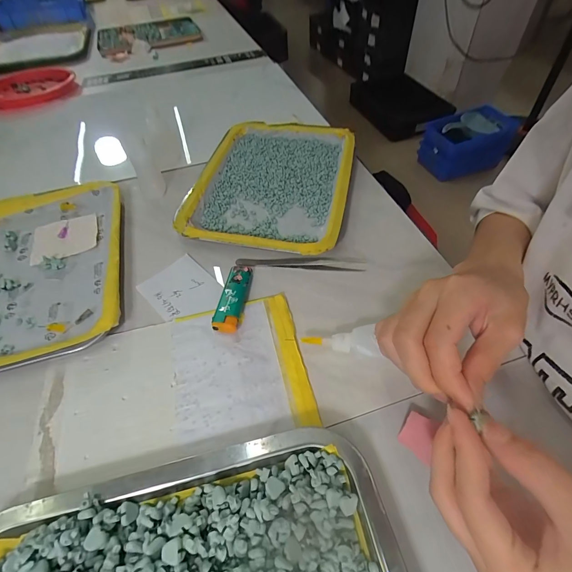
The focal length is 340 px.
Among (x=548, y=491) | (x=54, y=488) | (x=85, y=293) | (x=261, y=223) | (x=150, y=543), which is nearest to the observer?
(x=548, y=491)

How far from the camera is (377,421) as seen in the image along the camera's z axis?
0.26 m

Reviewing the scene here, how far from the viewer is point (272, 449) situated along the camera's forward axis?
230 millimetres

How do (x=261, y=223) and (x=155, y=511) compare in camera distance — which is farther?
(x=261, y=223)

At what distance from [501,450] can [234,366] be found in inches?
7.52

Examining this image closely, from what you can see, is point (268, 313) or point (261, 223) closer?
point (268, 313)

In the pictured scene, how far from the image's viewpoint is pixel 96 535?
7.82 inches

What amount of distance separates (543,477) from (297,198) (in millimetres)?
352

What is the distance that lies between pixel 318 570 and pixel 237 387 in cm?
12.8

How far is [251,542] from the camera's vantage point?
0.20 m

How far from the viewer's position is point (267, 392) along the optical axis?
270mm

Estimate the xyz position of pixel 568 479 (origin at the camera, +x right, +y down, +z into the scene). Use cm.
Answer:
(12.9, 8.8, 15.5)

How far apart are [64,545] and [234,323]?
17.7cm

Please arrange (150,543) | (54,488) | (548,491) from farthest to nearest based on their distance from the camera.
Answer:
(54,488), (150,543), (548,491)

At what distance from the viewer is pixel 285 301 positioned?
1.073 ft

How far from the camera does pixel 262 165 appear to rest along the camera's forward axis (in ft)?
1.52

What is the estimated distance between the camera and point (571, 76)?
1.96 metres

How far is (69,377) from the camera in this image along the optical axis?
29.0 centimetres

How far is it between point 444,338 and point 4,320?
39.4 centimetres

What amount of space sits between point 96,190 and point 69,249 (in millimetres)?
94

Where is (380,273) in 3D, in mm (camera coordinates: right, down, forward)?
(98, -13, 347)

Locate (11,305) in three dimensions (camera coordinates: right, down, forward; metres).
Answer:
(-0.280, 0.020, 0.344)

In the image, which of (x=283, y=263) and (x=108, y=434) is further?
(x=283, y=263)
